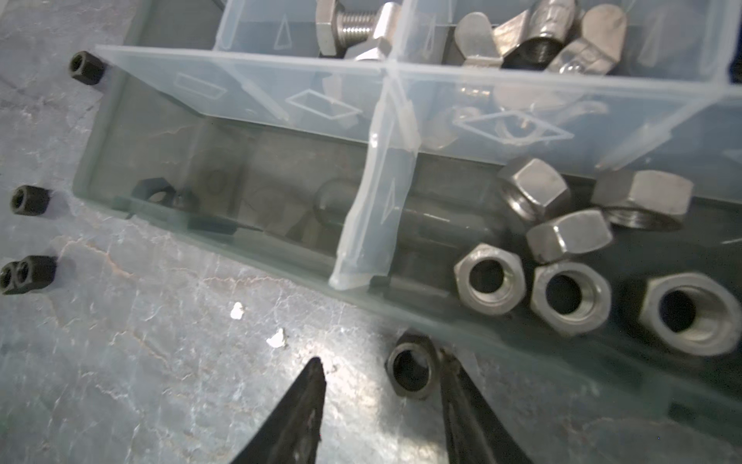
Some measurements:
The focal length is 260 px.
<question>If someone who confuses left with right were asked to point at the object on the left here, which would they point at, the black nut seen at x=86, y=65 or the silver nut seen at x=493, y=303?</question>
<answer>The silver nut</answer>
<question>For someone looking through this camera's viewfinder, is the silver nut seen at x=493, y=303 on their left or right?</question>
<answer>Right</answer>
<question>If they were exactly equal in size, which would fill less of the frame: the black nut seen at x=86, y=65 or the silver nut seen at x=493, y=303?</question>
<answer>The black nut</answer>
